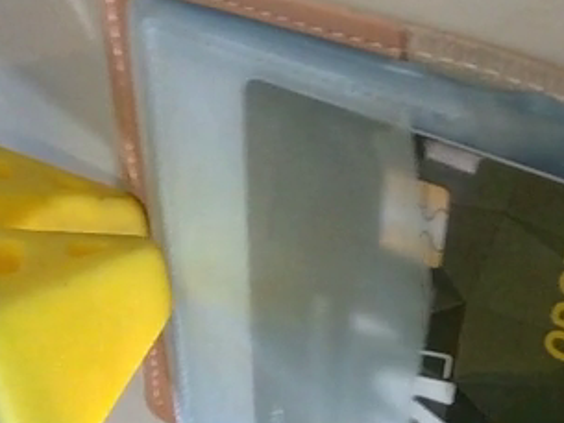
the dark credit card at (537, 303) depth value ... 78 mm
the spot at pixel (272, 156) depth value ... 100 mm
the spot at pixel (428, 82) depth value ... 82 mm
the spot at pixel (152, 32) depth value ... 109 mm
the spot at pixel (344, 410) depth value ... 109 mm
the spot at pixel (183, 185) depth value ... 117 mm
